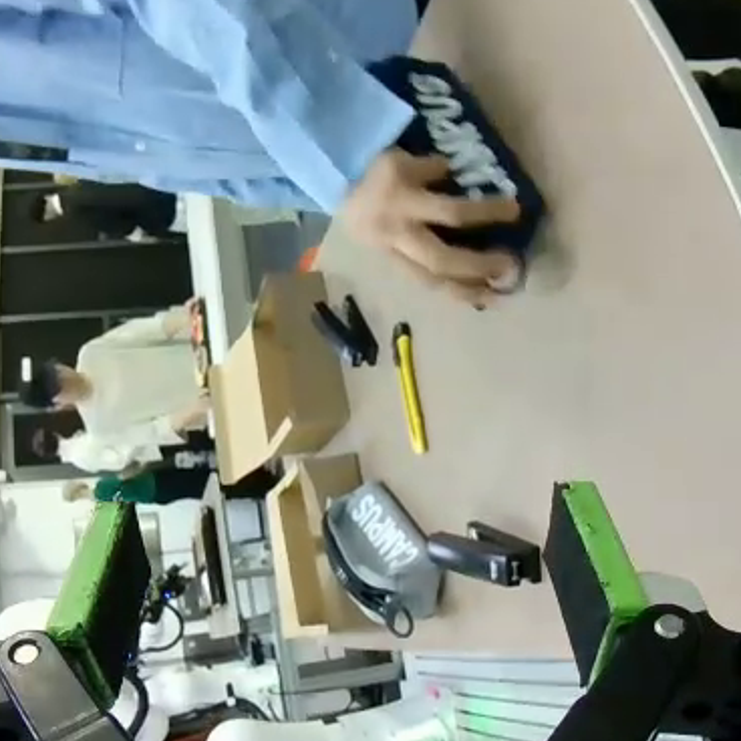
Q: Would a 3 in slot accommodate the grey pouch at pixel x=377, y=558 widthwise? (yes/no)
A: no
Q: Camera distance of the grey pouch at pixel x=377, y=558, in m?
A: 0.788 m
